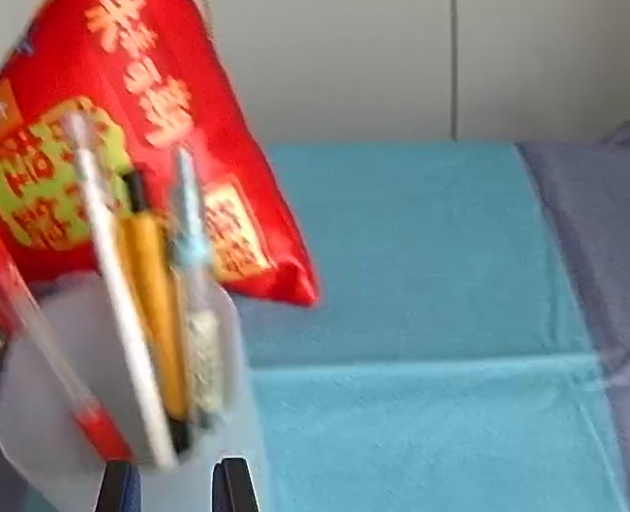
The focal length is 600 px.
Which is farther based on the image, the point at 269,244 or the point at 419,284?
the point at 419,284

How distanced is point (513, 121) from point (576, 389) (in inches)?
16.15

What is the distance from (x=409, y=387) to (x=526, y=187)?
0.16 metres

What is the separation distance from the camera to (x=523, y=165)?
356 mm

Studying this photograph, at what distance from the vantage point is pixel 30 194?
0.22 meters

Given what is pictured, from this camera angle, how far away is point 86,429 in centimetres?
14.8

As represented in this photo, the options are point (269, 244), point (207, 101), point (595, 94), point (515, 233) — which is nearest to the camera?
point (207, 101)

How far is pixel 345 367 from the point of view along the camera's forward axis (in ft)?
0.84

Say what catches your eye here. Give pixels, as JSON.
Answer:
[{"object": "cup", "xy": [126, 416]}]

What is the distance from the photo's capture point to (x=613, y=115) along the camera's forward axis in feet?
1.86

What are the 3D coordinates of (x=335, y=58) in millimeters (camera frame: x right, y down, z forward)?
(26, -190, 557)

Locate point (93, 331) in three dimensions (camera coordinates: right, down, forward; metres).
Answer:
(-0.065, 0.022, 0.166)

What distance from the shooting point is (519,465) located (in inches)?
8.52

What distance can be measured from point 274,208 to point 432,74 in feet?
1.18

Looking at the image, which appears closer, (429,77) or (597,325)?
(597,325)

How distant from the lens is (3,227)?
0.23m

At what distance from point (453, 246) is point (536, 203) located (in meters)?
0.07

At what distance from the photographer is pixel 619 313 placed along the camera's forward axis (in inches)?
10.50
